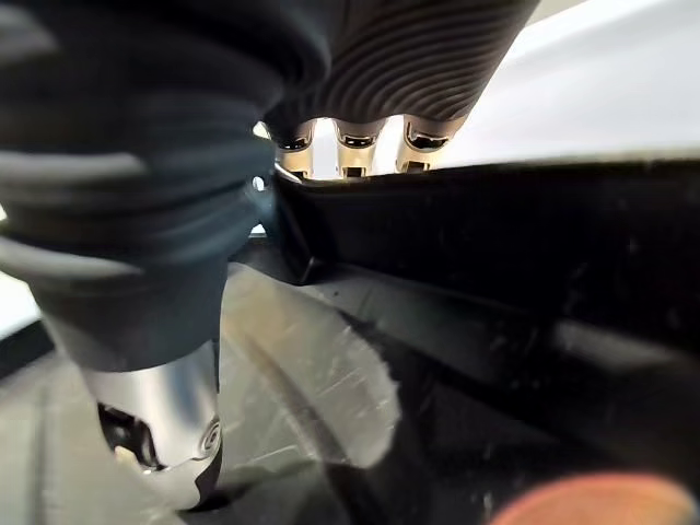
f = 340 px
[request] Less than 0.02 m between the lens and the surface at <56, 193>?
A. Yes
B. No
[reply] B
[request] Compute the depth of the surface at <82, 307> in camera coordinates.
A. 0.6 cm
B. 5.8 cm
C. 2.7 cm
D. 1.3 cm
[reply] B
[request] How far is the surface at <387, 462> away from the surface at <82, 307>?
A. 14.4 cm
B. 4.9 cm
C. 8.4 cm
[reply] C
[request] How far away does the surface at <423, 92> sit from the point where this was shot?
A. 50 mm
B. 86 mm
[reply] B
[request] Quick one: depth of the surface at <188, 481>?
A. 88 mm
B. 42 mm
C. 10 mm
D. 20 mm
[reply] A
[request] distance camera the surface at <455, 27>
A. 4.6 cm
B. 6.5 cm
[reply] B
